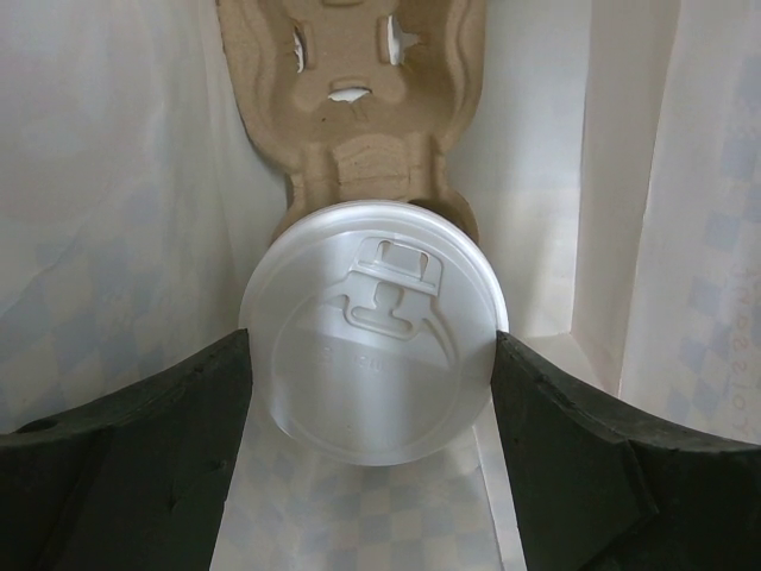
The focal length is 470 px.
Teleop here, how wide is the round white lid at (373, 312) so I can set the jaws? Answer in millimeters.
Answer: 78 mm, roughly.
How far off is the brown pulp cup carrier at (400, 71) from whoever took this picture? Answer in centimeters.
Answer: It's 21.5 cm away.
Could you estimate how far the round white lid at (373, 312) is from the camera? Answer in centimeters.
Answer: The camera is 13.8 cm from the round white lid at (373, 312).
